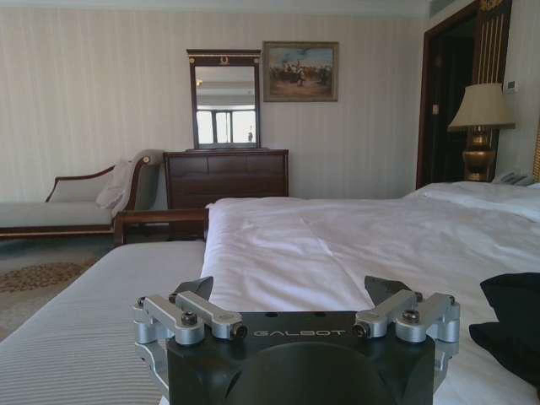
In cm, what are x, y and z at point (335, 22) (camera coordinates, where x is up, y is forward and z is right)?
(195.8, 350.5, 67.4)

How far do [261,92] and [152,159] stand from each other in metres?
1.397

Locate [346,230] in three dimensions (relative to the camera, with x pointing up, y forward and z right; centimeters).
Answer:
(-7.4, 102.6, 23.0)

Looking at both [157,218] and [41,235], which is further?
[41,235]

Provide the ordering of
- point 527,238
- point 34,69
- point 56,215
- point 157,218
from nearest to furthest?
point 527,238, point 157,218, point 56,215, point 34,69

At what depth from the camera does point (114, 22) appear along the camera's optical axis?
10.821ft

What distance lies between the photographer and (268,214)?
1.285 m

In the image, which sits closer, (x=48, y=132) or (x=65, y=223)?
(x=65, y=223)

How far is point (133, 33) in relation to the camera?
3331mm

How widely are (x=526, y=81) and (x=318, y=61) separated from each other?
6.218ft

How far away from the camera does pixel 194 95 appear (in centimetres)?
340.3

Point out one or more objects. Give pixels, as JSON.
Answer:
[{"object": "clothes", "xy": [510, 324]}]

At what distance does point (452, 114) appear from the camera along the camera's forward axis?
352.6cm

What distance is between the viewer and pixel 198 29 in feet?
11.113

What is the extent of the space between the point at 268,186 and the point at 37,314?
241.3cm

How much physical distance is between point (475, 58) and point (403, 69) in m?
0.943

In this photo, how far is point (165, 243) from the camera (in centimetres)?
156.1

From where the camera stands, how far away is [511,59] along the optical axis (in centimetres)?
246.1
